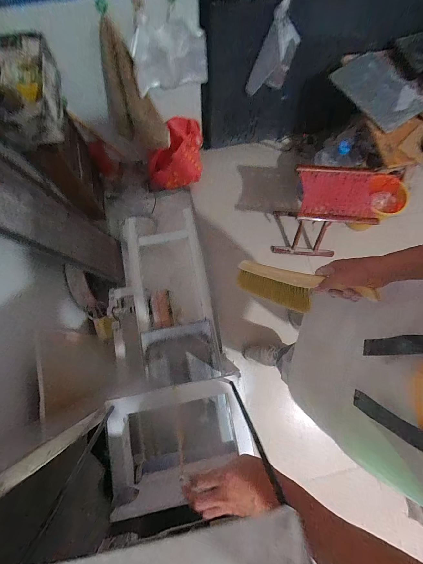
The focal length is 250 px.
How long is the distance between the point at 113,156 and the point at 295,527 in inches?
64.08

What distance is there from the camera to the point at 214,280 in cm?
139.9

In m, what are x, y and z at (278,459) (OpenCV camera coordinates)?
(0.307, 0.816, 1.128)

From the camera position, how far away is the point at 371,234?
1917mm

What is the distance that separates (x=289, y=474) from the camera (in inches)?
43.12

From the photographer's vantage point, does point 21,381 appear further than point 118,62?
No

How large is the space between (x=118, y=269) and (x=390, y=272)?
120.5 cm

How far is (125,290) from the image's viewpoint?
115.8 centimetres

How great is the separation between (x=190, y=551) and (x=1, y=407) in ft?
2.155

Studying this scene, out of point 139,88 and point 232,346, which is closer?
point 139,88

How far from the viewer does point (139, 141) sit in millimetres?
1287

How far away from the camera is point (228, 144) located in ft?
5.296

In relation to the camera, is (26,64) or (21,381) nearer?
(21,381)

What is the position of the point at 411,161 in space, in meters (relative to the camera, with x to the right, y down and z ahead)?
(0.858, -0.516, 1.054)

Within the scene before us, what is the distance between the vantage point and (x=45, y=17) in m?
0.808

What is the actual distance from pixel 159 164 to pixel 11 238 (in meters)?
0.873

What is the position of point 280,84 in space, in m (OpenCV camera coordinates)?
(0.354, -1.017, 1.263)

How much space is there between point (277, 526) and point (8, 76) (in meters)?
1.360

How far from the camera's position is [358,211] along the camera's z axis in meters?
1.081

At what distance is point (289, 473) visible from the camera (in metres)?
1.100

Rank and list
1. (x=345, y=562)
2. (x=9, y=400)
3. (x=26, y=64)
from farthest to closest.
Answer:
(x=26, y=64) > (x=9, y=400) > (x=345, y=562)

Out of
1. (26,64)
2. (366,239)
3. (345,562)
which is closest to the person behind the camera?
(345,562)

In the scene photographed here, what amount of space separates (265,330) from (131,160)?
1240mm
